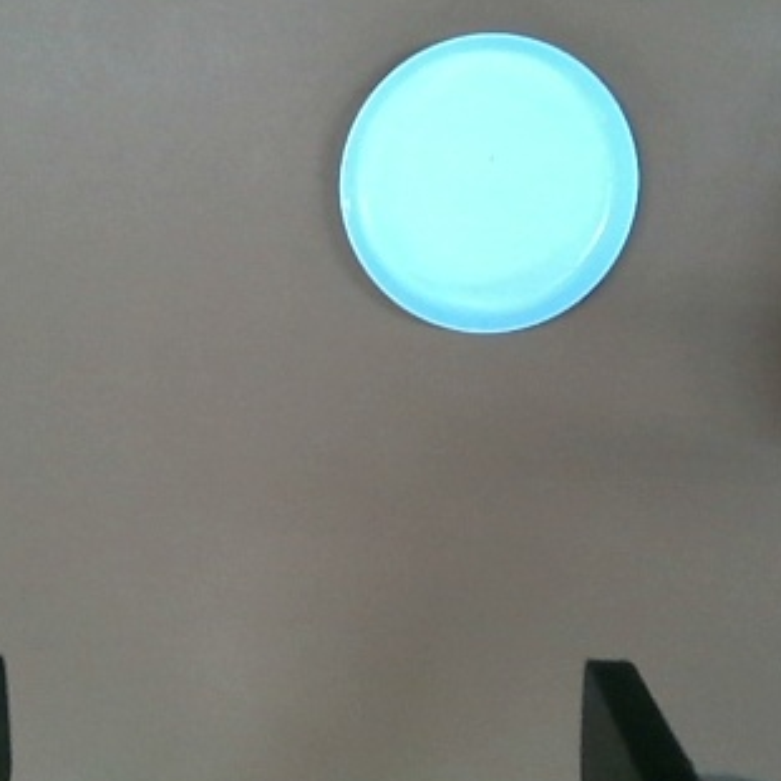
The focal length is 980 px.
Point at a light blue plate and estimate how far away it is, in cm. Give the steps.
Location: (490, 159)
Edges: (341, 182), (638, 182)
Span in the image = 638 − 341 = 297 px
Physical span ≈ 18.5 cm
Depth = focal length × physical span / span in the image = 980 × 18.5 / 297 = 61.0 cm
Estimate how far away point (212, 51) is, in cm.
61.6
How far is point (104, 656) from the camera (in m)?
0.71
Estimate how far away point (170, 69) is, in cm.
61.9
